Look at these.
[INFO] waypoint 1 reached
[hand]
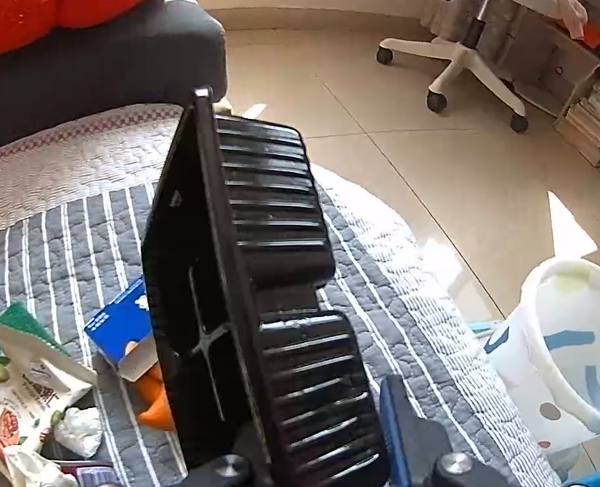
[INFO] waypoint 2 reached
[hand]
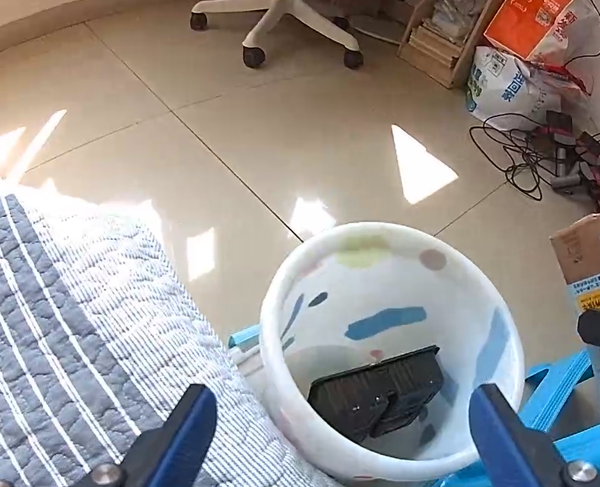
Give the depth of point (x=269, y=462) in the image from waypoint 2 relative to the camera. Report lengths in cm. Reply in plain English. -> The camera is 22.0 cm from point (x=269, y=462) in the image from waypoint 2.
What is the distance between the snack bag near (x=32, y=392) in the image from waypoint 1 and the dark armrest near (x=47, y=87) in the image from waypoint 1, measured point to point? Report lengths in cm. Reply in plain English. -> approx 35.4 cm
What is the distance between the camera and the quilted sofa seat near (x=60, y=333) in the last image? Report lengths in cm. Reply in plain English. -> The camera is 24.5 cm from the quilted sofa seat near (x=60, y=333) in the last image.
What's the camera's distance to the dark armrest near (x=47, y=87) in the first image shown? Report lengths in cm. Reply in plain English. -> It's about 39.3 cm away.
